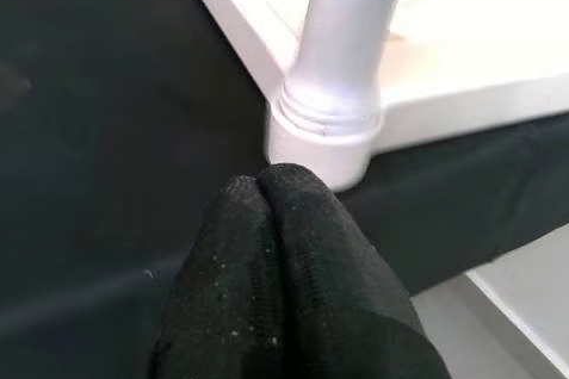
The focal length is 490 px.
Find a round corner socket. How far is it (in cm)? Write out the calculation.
Location: (338, 159)
Edges: (267, 139), (368, 158)
Apparent size = √((368 - 267)² + (158 - 139)²) = 103 px
Actual size ≈ 5.1 cm
Distance = focal length · actual size / apparent size = 490 · 5.1 / 103 = 24.3 cm
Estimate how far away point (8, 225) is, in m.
0.237
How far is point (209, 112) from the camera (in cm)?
30.2
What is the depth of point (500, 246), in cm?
34.1
